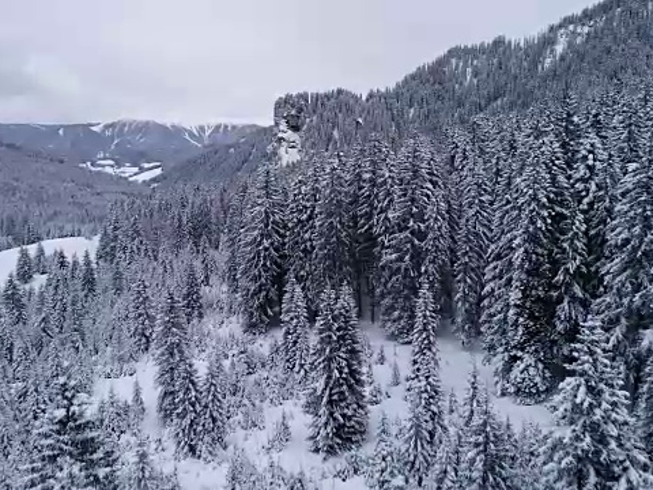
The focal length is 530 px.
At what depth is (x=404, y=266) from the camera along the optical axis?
1569 inches

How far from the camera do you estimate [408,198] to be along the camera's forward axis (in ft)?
133

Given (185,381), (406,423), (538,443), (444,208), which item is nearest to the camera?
(538,443)

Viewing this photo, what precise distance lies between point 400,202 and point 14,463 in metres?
31.0

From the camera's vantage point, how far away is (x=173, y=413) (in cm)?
3436

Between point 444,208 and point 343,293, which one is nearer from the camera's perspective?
point 343,293

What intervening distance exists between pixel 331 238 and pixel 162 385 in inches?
676

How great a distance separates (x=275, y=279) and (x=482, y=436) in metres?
30.4

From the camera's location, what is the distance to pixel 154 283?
66.1 m

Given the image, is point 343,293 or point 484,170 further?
point 484,170

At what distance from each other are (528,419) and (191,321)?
3454 cm

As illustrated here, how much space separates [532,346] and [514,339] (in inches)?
40.5

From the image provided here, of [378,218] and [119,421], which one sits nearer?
[119,421]

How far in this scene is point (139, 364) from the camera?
4911cm

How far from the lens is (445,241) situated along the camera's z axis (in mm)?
40621

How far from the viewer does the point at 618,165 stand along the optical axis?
1156 inches

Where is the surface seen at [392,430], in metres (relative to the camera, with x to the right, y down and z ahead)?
(3.74, 10.51, 30.04)

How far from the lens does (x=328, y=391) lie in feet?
98.2

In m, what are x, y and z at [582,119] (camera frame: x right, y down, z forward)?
(19.72, -9.67, 40.44)

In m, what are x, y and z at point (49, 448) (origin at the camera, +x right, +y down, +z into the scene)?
(-7.84, 5.76, 15.29)

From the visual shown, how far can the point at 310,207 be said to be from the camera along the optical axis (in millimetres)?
46613

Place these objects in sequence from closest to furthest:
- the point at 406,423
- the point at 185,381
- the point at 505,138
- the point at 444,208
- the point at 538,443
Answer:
1. the point at 538,443
2. the point at 406,423
3. the point at 185,381
4. the point at 444,208
5. the point at 505,138

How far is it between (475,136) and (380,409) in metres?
36.3
